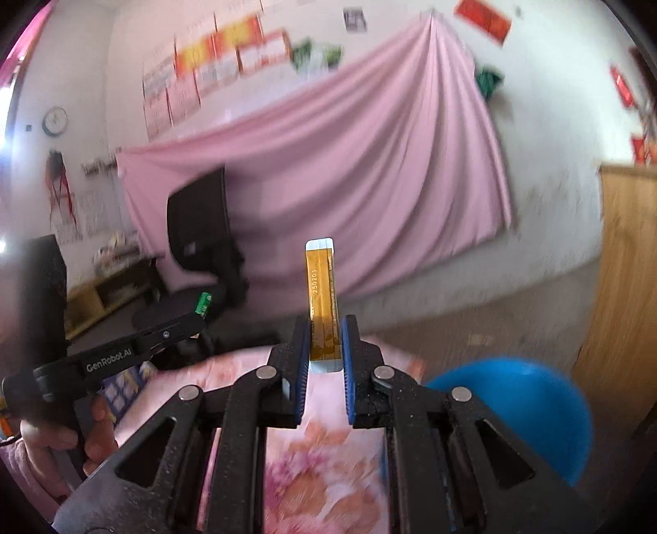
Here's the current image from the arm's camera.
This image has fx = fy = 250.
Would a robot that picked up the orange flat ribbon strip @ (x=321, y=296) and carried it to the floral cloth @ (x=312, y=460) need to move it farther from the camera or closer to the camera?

farther

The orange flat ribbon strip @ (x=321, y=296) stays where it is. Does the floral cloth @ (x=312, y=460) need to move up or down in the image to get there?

up

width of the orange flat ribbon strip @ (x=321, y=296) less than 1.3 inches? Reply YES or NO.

YES

